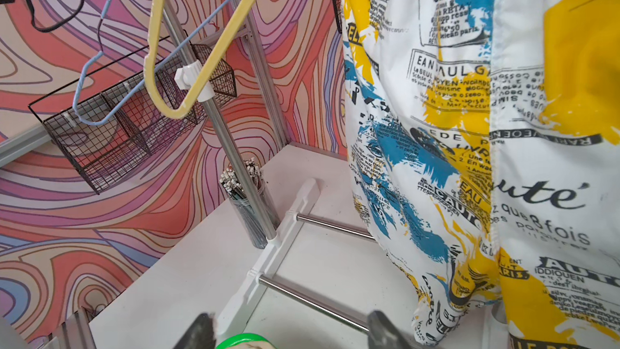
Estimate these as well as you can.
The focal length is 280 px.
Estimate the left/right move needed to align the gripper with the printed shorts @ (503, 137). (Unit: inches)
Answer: That's 5.9 in to the right.
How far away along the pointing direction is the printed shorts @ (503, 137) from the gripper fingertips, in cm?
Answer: Still 12.1 cm.
